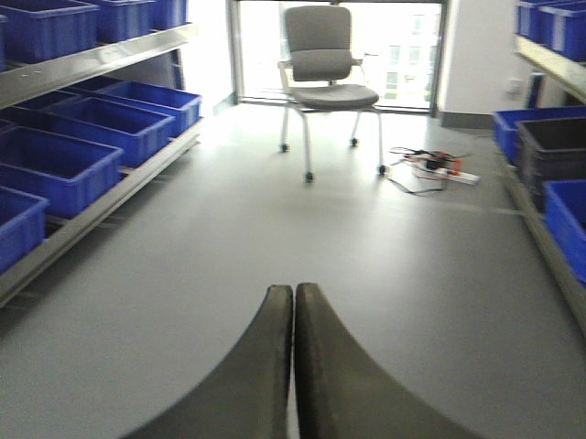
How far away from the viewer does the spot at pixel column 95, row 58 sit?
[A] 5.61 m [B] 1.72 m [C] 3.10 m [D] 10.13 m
B
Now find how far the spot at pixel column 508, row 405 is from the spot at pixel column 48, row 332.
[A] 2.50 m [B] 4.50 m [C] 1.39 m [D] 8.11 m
C
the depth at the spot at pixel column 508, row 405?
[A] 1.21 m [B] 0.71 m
A
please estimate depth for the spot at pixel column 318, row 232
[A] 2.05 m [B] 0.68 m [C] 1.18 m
A
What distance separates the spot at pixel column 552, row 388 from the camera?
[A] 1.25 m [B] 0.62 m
A
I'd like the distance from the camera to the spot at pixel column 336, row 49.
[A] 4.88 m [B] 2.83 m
B
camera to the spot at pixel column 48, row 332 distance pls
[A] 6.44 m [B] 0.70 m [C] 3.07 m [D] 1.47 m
D
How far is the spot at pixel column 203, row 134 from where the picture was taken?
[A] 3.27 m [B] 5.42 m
A
